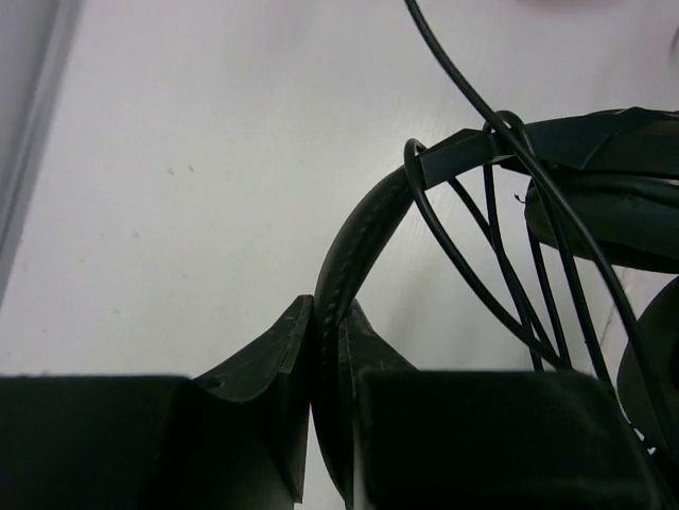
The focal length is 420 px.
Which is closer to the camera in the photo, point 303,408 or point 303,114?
point 303,408

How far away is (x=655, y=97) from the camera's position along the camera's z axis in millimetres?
396

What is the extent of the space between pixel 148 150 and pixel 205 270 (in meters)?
0.16

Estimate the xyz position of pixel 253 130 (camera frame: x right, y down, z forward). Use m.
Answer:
(-0.100, -0.142, 0.468)

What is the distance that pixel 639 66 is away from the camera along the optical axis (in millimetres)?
399

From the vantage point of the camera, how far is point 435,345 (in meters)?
0.43

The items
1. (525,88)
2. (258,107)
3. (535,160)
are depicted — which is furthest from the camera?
(258,107)

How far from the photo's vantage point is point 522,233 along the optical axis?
1.367 ft

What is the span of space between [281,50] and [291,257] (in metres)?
0.23

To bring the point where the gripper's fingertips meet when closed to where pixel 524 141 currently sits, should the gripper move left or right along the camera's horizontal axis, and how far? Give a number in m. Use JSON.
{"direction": "right", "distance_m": 0.068}

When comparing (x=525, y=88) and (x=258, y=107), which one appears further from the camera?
(x=258, y=107)

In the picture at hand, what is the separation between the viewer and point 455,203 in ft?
1.41

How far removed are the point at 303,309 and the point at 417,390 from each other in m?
0.10

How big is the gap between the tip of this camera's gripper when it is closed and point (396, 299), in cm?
29.9

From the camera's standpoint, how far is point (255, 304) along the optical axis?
468mm

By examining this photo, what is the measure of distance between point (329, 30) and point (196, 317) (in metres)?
0.36

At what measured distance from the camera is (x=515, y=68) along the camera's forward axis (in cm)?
42.0

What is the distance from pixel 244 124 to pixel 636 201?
0.42 metres

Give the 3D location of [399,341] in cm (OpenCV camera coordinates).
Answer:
(6.3, 9.2, 43.9)

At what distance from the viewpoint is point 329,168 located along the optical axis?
45.3 centimetres

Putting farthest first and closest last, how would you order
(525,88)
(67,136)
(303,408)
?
(67,136)
(525,88)
(303,408)

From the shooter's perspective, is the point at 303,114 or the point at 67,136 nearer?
the point at 303,114

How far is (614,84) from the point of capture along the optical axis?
1.321ft

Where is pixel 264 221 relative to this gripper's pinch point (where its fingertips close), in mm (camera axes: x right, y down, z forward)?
(-80, -54, 316)

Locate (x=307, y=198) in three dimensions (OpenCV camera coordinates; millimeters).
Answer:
(-37, -63, 458)

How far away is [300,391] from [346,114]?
0.40 m

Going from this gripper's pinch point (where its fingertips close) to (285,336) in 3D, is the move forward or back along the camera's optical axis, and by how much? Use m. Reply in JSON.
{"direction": "back", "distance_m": 0.045}
